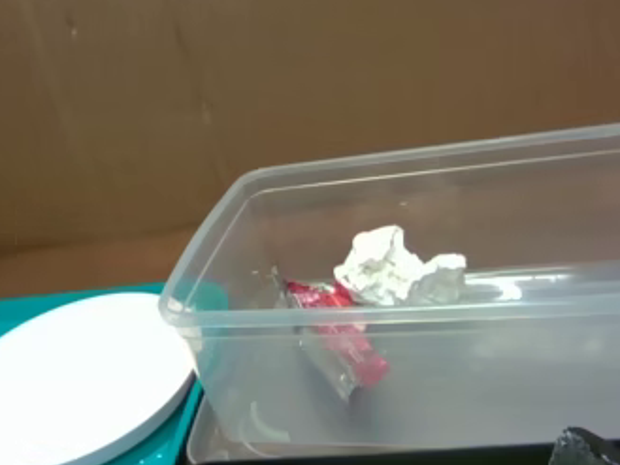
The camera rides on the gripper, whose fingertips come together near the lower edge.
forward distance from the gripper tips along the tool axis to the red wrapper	6.4 inches.
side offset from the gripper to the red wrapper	Right: 1.6 inches.
